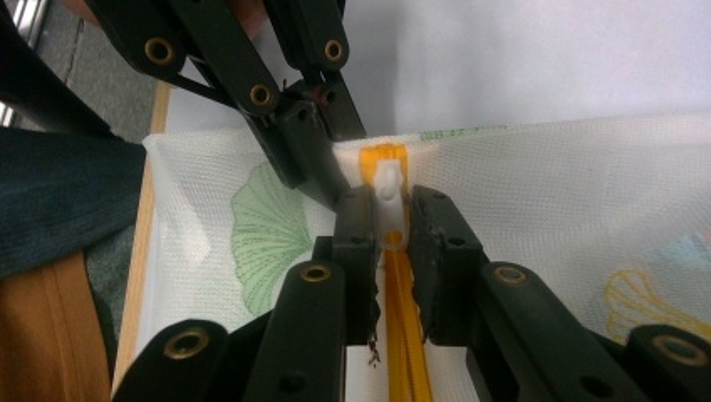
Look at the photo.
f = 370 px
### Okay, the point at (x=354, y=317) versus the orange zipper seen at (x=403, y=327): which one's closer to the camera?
the point at (x=354, y=317)

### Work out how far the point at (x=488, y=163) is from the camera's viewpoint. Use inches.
4.3 in

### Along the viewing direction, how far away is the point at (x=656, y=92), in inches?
5.5 in

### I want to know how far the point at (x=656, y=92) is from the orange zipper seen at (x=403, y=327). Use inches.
5.3 in

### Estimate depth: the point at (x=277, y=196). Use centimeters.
13.4 cm

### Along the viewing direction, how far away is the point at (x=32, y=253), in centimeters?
18.8 cm

